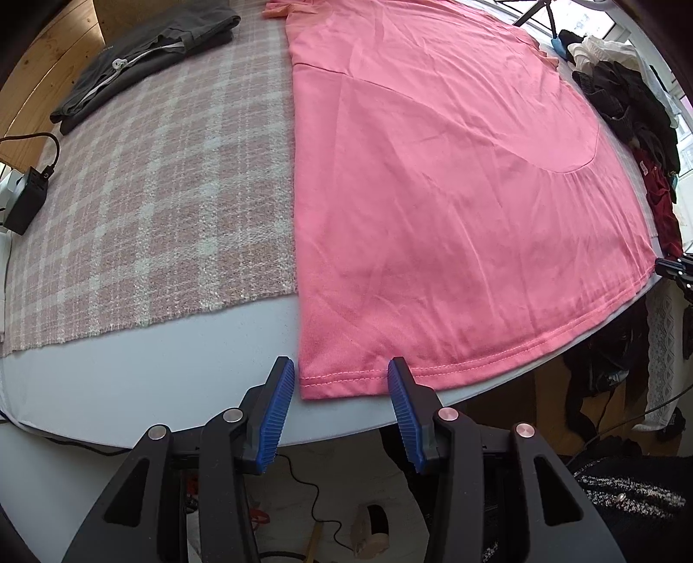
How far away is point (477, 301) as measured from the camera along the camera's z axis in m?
0.207

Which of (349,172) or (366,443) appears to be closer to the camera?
(349,172)

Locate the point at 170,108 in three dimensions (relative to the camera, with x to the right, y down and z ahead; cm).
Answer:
(-22.7, -24.3, 22.8)

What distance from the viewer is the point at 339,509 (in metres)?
0.831

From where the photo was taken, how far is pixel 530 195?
0.753 feet

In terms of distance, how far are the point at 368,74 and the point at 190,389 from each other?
38.2cm

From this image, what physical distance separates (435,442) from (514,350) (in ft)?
0.614

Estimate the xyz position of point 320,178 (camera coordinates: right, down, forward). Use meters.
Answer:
(-0.020, -0.097, 0.209)

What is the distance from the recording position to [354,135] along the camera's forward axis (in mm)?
222

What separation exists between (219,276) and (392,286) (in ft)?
0.454

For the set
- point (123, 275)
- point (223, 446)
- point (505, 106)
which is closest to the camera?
point (223, 446)

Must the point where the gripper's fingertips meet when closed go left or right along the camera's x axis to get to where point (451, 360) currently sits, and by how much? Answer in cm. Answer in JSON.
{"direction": "right", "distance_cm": 8.7}

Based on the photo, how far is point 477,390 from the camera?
0.200m

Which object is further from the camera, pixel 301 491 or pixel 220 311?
pixel 301 491

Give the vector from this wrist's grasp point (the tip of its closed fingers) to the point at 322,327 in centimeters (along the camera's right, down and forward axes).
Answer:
(-1.6, -1.1, 6.4)

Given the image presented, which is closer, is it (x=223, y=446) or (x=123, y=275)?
(x=223, y=446)

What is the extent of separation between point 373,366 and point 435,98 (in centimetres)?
30.4

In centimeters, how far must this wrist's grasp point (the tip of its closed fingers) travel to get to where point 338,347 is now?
6.4

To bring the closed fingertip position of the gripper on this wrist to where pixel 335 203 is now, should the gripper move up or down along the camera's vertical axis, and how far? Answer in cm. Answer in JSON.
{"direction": "up", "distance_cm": 10.8}

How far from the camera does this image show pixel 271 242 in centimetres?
20.7

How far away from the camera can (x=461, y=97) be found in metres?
0.247

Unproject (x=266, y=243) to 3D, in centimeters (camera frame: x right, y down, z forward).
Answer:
(-6.3, -4.1, 20.7)

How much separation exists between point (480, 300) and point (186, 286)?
0.820 ft

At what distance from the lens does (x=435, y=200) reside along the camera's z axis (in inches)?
8.55

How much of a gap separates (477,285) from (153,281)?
0.937 feet

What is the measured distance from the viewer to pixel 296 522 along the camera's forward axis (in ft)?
2.625

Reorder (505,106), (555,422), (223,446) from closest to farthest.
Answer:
(223,446) → (505,106) → (555,422)
